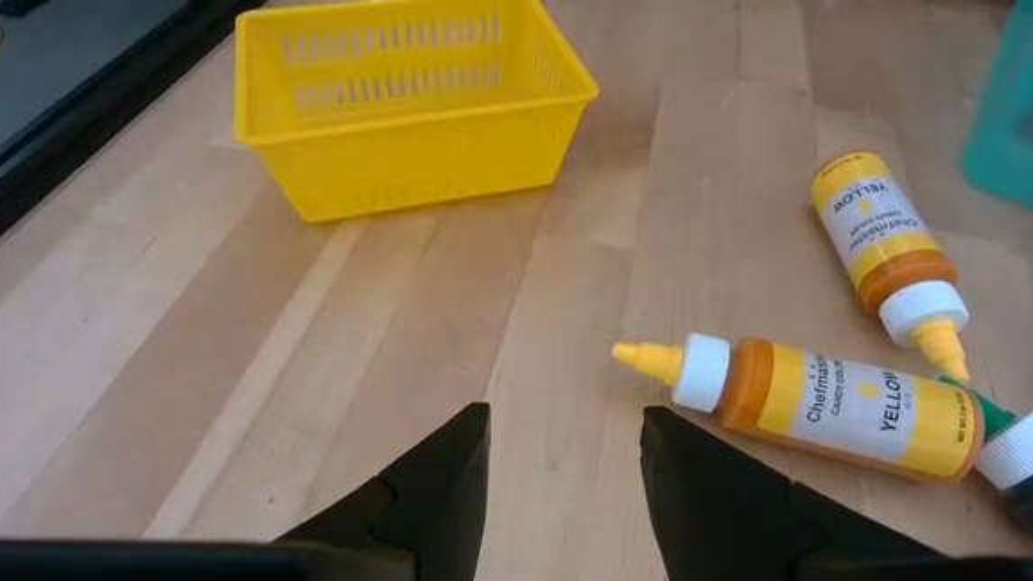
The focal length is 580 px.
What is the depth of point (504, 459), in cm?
20.9
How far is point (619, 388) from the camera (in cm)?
22.8
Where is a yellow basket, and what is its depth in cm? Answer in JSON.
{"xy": [407, 99], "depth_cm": 33.2}
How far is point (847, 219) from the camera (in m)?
0.258
